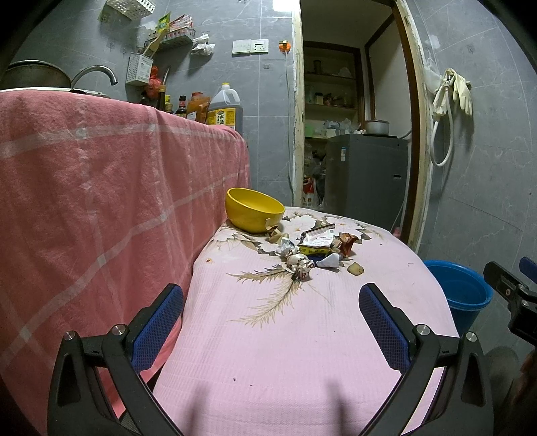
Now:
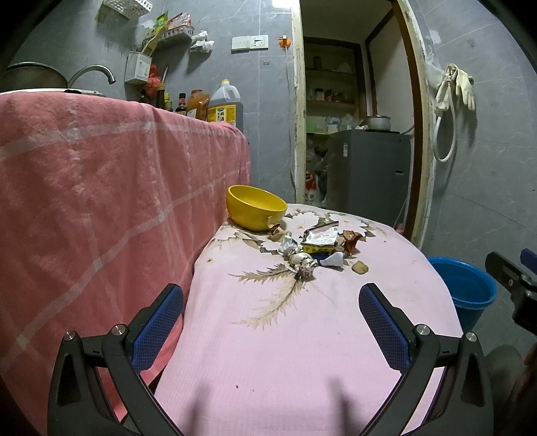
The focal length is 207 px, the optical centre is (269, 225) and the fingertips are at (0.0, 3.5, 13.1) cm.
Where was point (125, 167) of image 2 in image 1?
[130, 167]
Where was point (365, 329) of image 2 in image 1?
[364, 329]
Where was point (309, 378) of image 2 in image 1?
[306, 374]
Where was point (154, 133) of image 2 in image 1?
[158, 135]
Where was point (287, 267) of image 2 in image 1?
[284, 268]
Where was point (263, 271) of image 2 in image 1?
[261, 271]
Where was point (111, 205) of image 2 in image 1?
[116, 203]
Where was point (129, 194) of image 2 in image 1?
[133, 193]
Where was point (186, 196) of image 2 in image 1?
[187, 197]
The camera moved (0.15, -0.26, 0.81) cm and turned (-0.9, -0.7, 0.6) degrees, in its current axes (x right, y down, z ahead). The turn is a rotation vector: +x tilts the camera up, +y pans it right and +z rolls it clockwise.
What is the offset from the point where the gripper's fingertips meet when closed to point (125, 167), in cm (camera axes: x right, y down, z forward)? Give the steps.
Same point in image 1: (130, 167)
Lens distortion: too large to triangulate
Depth by eye: about 15.3 cm
Right of the camera: about -13.5 cm
Down from the camera: about -5.5 cm
Offset = (right, down, depth) - fingertips = (-13.5, -5.5, 15.3) - (0.0, 3.5, 13.1) = (-13.5, -9.0, 2.2) cm
Would the fingertips close on that exact spot? no
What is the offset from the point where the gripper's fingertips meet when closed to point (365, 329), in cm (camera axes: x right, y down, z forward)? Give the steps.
Same point in image 1: (364, 329)
Lens distortion: too large to triangulate
Depth by eye: about 19.9 cm
Right of the camera: about 11.2 cm
Down from the camera: about 12.0 cm
Offset = (right, down, depth) - fingertips = (11.2, 12.0, 19.9) - (0.0, 3.5, 13.1) = (11.2, 8.5, 6.8) cm
Would the fingertips close on that exact spot? no
